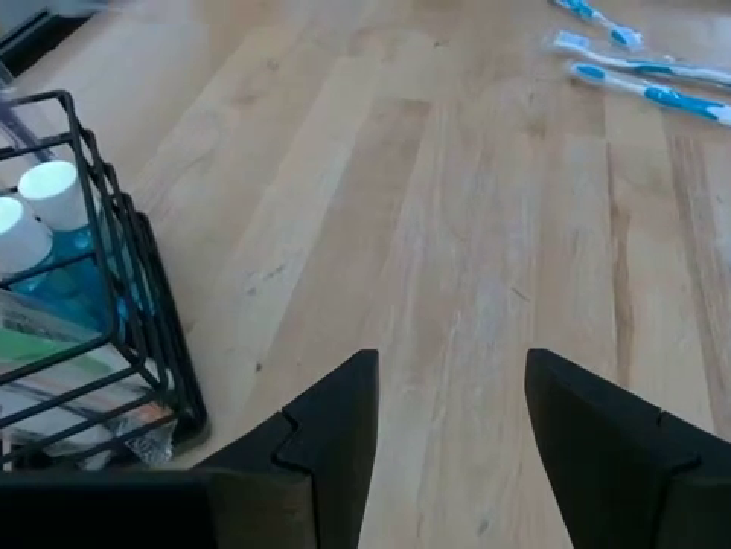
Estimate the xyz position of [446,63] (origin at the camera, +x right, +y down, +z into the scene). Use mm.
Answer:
(73, -189, 437)

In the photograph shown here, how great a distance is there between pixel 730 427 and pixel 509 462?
0.12 meters

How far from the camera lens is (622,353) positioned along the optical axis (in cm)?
26.0

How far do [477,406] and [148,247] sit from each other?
20.5 centimetres

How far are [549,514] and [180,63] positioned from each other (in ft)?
1.46

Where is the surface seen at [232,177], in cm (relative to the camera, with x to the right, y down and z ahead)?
(-9.3, -6.8, 35.5)

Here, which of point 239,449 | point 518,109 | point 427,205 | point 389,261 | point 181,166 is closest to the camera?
point 239,449

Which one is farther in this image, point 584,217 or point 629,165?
point 629,165

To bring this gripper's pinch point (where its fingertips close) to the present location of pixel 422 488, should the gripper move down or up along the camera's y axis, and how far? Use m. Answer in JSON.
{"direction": "down", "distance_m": 0.078}

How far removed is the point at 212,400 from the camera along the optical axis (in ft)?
0.84

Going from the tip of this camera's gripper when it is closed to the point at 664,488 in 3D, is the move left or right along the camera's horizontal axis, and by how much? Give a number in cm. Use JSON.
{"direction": "right", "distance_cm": 1.7}

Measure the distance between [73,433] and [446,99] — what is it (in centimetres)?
34.3

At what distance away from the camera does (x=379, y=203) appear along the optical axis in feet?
1.10

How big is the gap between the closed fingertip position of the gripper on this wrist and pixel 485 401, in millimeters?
152

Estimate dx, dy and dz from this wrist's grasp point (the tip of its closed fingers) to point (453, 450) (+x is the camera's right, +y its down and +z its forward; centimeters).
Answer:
(2.3, 6.4, 12.5)

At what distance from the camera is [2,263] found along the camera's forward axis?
0.19 m

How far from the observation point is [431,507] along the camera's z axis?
219 millimetres

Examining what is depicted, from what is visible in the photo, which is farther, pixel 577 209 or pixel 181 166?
pixel 181 166

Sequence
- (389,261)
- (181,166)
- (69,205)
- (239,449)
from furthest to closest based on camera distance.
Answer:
(181,166) > (389,261) > (69,205) > (239,449)

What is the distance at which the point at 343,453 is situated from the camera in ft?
0.24

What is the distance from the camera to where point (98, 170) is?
9.42 inches

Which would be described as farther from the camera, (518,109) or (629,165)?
(518,109)

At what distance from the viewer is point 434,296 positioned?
28.7cm

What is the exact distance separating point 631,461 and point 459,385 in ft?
0.64

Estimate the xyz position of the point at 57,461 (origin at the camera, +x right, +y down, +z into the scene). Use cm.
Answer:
(-12.8, 7.8, 21.3)

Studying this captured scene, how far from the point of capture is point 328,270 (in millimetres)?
302

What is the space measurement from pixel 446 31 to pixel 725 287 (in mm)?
337
